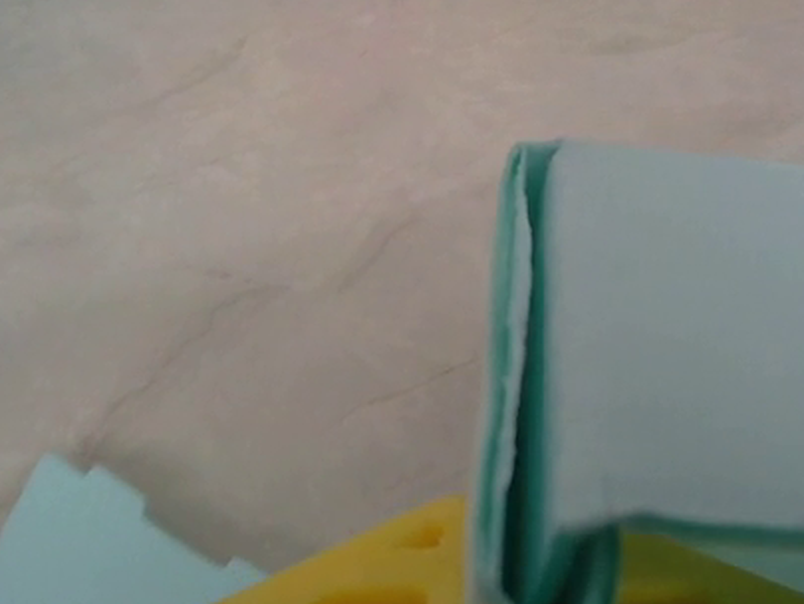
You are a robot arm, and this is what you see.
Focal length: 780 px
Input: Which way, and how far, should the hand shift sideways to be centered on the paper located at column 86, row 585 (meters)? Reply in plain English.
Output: The left/right gap between the gripper fingers and the paper located at column 86, row 585 measures 0.100 m to the left.
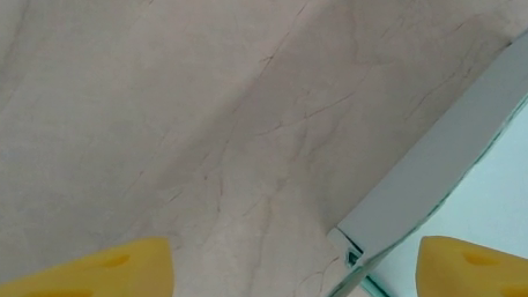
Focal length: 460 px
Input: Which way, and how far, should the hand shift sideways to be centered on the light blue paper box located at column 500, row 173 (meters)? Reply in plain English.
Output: The left/right gap between the gripper fingers and the light blue paper box located at column 500, row 173 measures 0.065 m to the right.
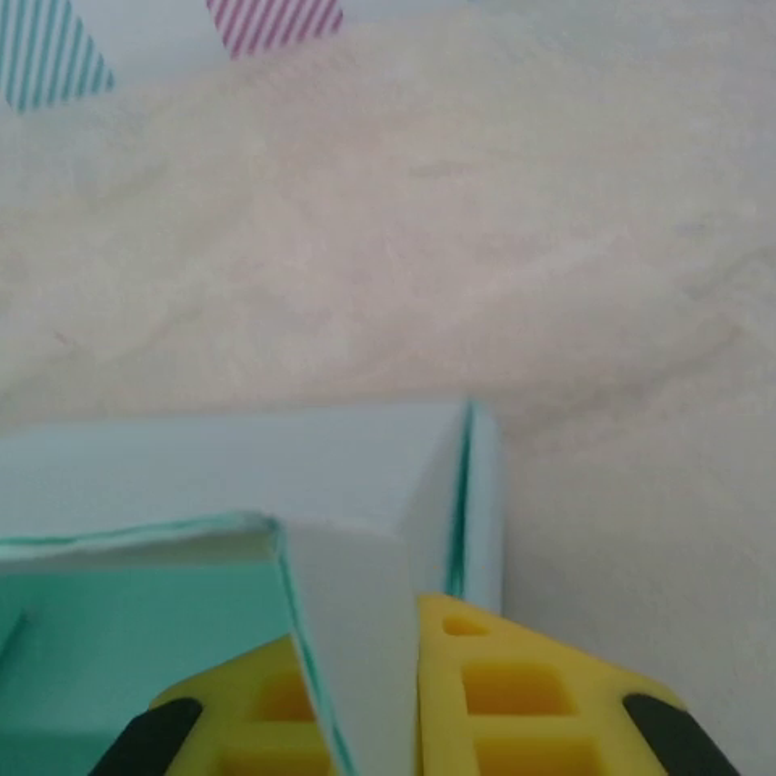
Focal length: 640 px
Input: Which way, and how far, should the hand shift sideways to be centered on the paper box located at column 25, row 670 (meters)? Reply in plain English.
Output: The left/right gap between the gripper fingers and the paper box located at column 25, row 670 measures 0.116 m to the left.
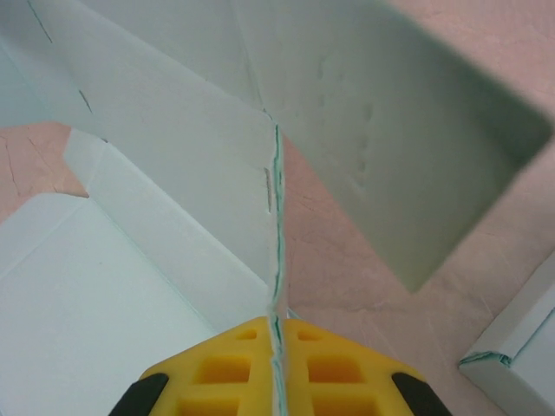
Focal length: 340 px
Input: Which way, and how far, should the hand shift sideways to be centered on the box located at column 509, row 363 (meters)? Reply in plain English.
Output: The left/right gap between the gripper fingers and the box located at column 509, row 363 measures 0.097 m to the right.
